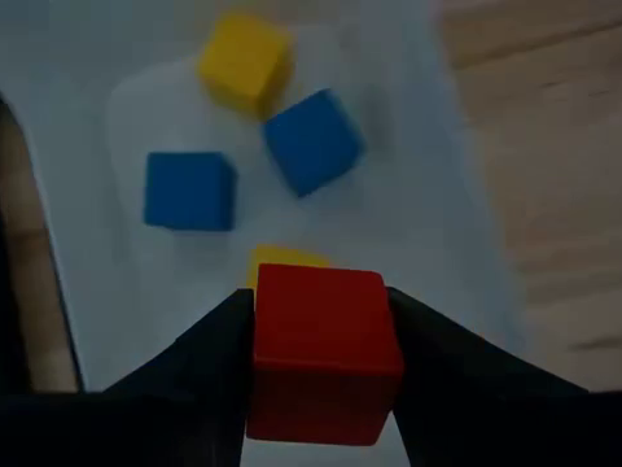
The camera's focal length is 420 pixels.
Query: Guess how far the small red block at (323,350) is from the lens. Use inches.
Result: 3.2 inches.
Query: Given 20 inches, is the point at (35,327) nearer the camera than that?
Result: Yes.
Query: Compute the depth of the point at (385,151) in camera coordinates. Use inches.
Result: 8.0 inches.
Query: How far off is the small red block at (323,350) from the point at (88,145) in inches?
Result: 6.9 inches.
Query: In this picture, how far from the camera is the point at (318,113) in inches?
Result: 6.9 inches.
